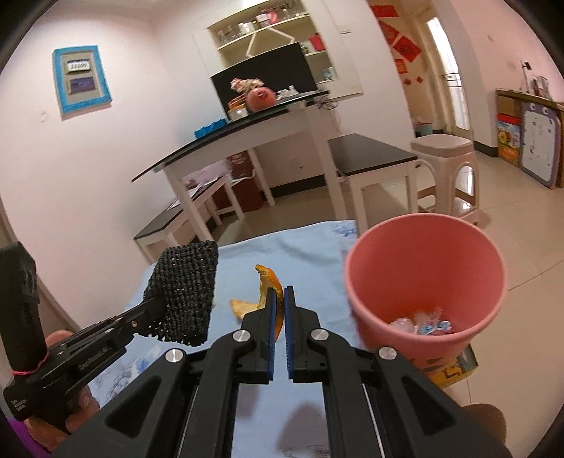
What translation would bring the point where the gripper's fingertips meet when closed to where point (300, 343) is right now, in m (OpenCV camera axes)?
(0.007, 0.003, -0.054)

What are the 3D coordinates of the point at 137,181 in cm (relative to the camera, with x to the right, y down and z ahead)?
(-96.1, -39.0, 119.4)

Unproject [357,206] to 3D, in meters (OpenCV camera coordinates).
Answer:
(0.301, -0.127, 0.805)

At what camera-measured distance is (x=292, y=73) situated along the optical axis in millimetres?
1197

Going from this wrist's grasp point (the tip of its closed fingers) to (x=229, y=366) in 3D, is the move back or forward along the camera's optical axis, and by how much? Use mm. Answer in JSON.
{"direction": "back", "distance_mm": 69}

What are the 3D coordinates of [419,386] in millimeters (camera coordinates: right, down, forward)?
(43, 46, 45)

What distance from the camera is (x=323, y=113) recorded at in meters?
1.508

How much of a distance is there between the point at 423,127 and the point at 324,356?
10.891 feet

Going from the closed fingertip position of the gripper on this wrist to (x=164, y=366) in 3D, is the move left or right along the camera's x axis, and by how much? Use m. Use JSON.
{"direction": "left", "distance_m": 0.040}

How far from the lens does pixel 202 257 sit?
19.0cm

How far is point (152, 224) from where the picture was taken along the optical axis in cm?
121.1

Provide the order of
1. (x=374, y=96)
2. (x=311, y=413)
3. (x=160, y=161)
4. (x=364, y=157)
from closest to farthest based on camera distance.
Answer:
1. (x=311, y=413)
2. (x=160, y=161)
3. (x=364, y=157)
4. (x=374, y=96)

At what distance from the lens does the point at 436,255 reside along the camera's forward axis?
0.286m

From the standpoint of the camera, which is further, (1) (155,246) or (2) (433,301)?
(1) (155,246)

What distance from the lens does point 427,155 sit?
721 mm

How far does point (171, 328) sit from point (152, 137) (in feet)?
5.610

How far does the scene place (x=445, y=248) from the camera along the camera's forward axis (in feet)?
0.890

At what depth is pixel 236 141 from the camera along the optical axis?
683 mm

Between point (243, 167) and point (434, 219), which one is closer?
point (434, 219)

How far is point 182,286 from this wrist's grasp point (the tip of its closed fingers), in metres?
0.100

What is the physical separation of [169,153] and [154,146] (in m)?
0.175

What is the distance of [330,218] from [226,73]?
1.346 metres

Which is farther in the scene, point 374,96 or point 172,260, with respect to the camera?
point 374,96

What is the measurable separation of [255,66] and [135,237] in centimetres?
143.1

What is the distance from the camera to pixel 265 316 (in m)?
0.093

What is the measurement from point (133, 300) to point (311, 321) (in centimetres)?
52.7

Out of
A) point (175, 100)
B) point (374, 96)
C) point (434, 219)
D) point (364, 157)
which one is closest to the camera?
point (434, 219)
